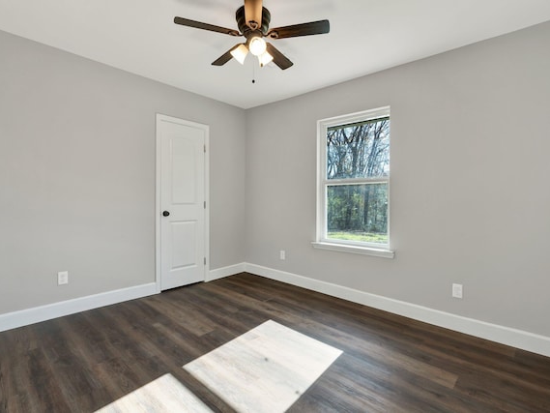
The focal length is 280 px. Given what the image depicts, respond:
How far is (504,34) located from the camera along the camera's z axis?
7.55 ft

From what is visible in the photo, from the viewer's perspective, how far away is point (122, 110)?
3129 millimetres

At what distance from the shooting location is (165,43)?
2543mm

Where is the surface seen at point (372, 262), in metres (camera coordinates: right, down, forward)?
(1.09, 0.62, 3.07)

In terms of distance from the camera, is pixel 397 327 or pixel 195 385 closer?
pixel 195 385

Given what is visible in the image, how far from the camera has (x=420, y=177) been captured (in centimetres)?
275

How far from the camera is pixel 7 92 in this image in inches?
96.2

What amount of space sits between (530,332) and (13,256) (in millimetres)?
4430

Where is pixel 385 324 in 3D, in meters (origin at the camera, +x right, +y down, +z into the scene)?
(1.06, 1.13, 2.64)

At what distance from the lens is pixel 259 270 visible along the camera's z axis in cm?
428

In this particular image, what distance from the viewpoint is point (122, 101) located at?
10.2 ft

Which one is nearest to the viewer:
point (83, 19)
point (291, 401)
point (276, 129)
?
point (291, 401)

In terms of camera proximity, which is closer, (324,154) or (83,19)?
(83,19)

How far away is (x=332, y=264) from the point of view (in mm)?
3428

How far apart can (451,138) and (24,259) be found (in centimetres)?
409

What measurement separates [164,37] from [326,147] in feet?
7.00

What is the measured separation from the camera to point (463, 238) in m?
2.50

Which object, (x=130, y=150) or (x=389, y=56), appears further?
(x=130, y=150)

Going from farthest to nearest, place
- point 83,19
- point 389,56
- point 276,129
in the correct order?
point 276,129
point 389,56
point 83,19

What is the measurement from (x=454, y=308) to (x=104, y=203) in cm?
367

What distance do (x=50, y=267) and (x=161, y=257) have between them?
1.10m

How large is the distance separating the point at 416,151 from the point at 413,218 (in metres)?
0.67

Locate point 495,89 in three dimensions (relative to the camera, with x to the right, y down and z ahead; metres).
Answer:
(1.87, -0.99, 2.34)
